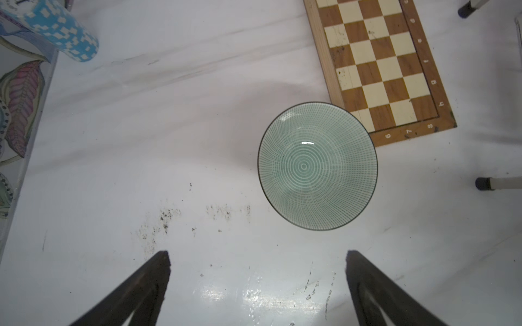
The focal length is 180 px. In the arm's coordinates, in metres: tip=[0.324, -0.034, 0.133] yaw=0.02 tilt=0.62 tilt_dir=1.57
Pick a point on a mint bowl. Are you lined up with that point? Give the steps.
Mint bowl: pixel (317, 166)
Where the gripper would land if lowered straight down: (255, 220)
Offset right in the image ≈ 0.074 m
Offset up in the image ≈ 0.059 m
Image right, in the arm's axes = (cos(yaw), sin(yaw)) = (cos(0.02), sin(0.02)) = (1.000, 0.020)
Image up, in the arm's axes = (-sin(yaw), cos(yaw)) = (-0.020, 1.000)
Move = offset right × image right + offset up × image up = 0.074 × (1.000, 0.020) + 0.059 × (-0.020, 1.000) = (0.073, 0.060) m
New position = tip + move = (0.324, -0.034) + (0.073, 0.060) = (0.397, 0.026) m
Distance to move = √(0.073² + 0.060²) = 0.094 m
Lined up (within 0.02 m)? 0.094 ≥ 0.02, so no
